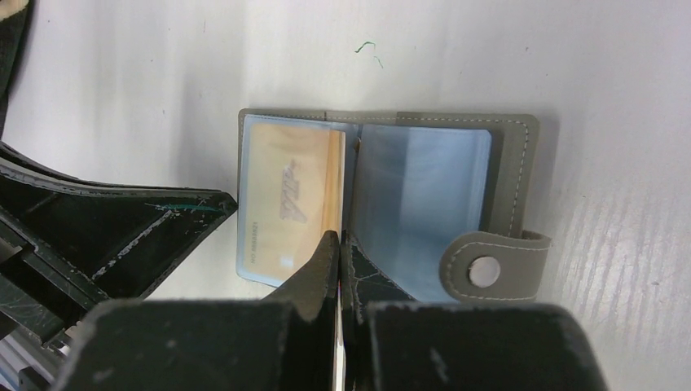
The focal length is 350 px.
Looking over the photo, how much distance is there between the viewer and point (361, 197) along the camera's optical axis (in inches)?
6.89

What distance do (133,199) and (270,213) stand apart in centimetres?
6.9

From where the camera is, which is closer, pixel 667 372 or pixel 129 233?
pixel 667 372

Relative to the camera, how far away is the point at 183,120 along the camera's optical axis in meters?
0.248

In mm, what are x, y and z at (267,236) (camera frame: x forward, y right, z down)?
(191, -41, 22)

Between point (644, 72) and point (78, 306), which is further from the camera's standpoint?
point (78, 306)

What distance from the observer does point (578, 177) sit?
132mm

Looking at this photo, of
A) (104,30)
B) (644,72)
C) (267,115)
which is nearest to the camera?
(644,72)

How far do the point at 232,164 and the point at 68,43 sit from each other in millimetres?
250

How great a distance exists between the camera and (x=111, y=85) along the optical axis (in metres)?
0.296

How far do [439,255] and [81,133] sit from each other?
347mm

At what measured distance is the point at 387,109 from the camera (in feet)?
0.556

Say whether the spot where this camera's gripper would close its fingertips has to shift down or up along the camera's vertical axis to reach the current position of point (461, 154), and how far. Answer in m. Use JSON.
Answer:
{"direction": "up", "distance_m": 0.034}

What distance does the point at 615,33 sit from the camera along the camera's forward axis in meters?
0.124

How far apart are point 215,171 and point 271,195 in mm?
69

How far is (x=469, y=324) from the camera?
32 millimetres

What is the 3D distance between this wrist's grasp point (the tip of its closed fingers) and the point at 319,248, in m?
0.033

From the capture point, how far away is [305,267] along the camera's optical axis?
10.0 centimetres

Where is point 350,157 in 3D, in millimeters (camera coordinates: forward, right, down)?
(176, 4, -20)

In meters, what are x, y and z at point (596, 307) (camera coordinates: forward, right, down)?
(0.131, 0.095, 0.042)

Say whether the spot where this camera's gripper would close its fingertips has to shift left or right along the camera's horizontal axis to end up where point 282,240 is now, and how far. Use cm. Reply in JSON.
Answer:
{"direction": "left", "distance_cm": 3.1}

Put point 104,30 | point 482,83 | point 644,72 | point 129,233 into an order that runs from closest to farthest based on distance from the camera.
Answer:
1. point 644,72
2. point 482,83
3. point 129,233
4. point 104,30

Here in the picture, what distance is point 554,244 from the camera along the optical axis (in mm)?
137

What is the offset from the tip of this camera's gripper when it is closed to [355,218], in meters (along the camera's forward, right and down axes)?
(0.028, 0.008, -0.006)

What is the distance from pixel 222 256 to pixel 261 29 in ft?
0.479

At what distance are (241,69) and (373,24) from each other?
0.091 meters

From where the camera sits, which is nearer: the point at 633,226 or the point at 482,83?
the point at 633,226
